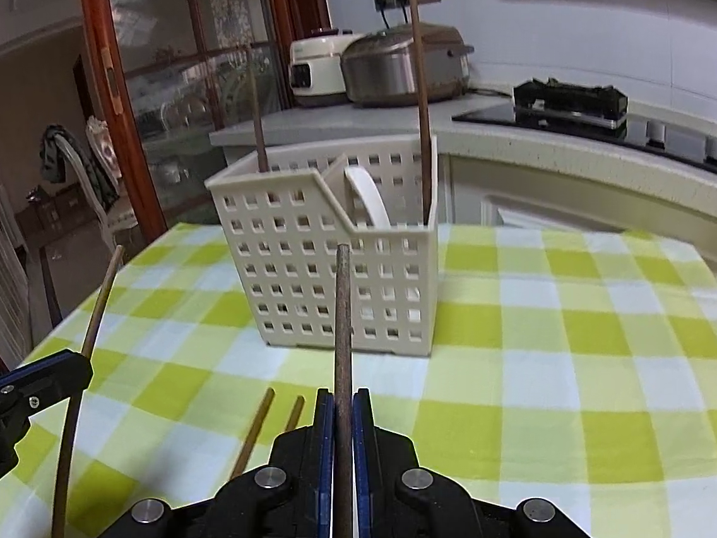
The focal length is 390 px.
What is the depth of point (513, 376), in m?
0.259
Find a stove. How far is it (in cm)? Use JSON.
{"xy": [596, 113], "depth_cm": 52.5}
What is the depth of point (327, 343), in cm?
30.7
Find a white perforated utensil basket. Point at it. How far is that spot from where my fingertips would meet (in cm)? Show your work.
Where the fingertips would meet: pixel (344, 415), depth ≈ 12.9 cm
White perforated utensil basket: pixel (287, 219), depth ≈ 24.6 cm
Ahead = object depth − fingertip depth = 24.6 − 12.9 = 11.7 cm
Right of the fingertips ≈ -3.6 cm
Down from the fingertips ≈ -9.3 cm
Distance = √(ahead² + right² + down²) = √(11.7² + (-3.6)² + (-9.3)²) = 15.4 cm
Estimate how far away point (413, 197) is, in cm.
29.0
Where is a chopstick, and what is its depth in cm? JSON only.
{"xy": [62, 473], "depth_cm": 13.8}
